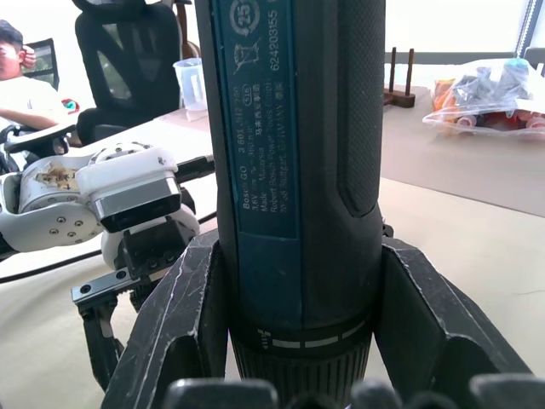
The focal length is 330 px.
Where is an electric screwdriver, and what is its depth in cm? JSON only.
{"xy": [294, 67], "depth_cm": 5.7}
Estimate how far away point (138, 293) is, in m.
0.198
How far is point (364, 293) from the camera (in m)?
0.072
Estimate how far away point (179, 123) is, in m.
0.724
